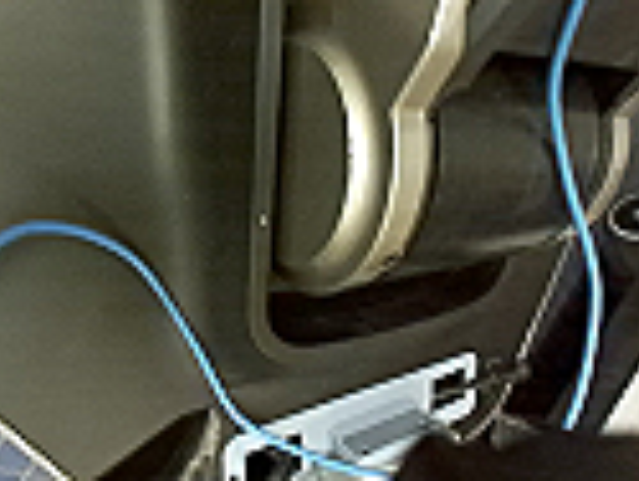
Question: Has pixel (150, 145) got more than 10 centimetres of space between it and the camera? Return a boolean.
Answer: true

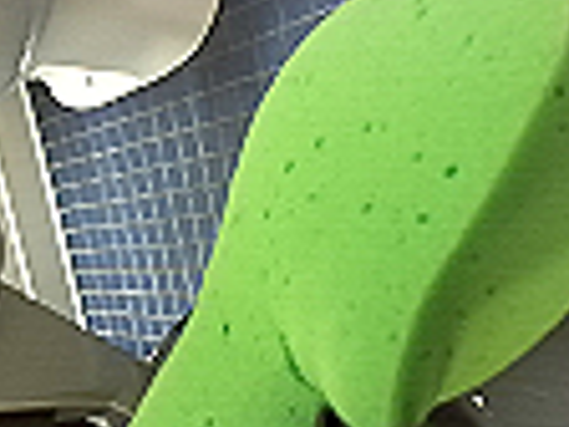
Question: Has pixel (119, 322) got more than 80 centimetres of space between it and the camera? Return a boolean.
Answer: true

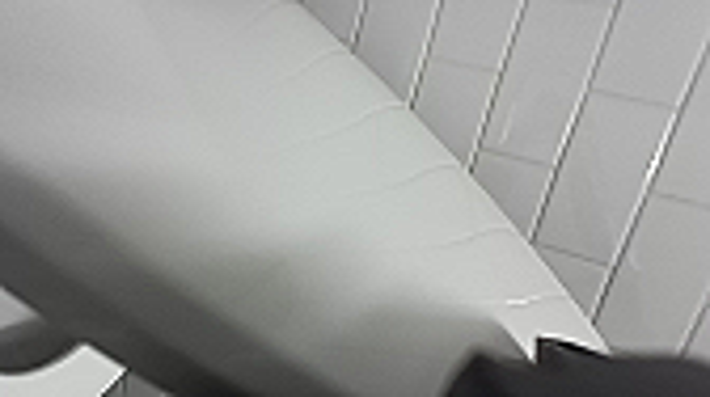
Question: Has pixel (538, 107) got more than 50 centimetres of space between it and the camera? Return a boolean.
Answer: false

